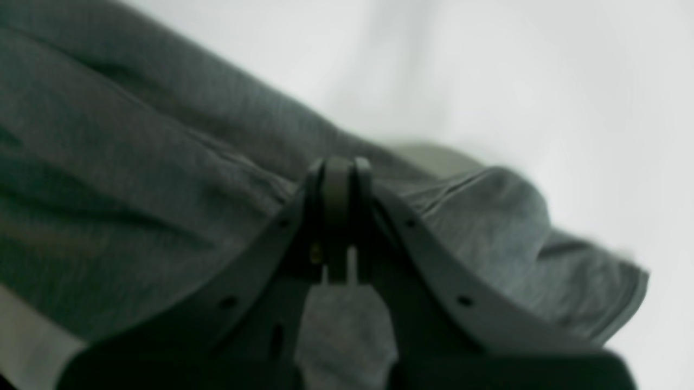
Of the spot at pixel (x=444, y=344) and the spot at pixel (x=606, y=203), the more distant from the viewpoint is the spot at pixel (x=606, y=203).
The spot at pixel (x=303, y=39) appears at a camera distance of 8.3 inches.
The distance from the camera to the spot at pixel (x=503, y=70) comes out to 8.5 inches.
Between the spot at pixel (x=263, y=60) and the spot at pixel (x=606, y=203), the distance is 10.6 inches.
